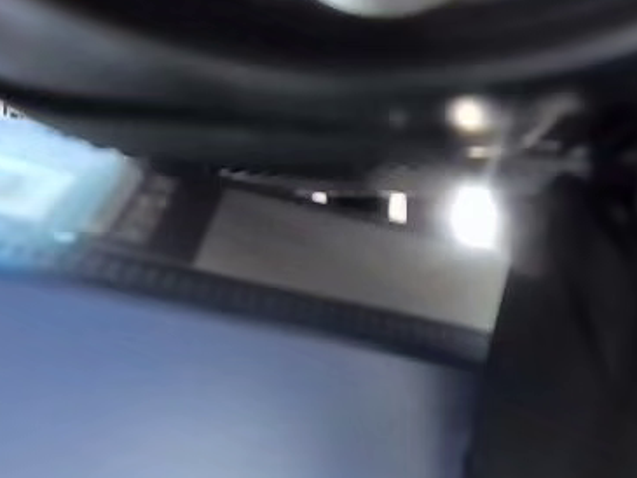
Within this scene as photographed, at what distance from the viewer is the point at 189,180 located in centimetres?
10.1

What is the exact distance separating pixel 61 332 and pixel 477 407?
0.062 meters

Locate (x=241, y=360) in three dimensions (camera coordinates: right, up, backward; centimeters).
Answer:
(-1.2, -1.9, -8.2)

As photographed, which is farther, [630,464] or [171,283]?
[171,283]

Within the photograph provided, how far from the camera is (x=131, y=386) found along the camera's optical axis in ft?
0.282

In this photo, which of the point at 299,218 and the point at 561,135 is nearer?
the point at 561,135

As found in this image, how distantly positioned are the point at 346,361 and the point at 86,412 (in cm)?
4.3

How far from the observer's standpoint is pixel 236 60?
52mm

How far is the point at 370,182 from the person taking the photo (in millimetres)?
65

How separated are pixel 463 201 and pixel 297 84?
0.078ft

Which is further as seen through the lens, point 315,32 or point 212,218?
point 212,218

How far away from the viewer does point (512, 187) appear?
59mm

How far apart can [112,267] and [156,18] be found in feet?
0.134

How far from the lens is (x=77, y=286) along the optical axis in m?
0.078

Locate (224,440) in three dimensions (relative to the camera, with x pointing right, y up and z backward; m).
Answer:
(-0.016, -0.035, -0.090)

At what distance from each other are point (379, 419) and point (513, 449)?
2.8 centimetres

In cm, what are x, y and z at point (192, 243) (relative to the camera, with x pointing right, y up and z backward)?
(-2.0, -0.1, -8.8)

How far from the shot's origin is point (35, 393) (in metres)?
0.088

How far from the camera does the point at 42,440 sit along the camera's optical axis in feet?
0.306

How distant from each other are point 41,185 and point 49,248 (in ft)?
0.056

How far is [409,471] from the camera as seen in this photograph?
0.089 m
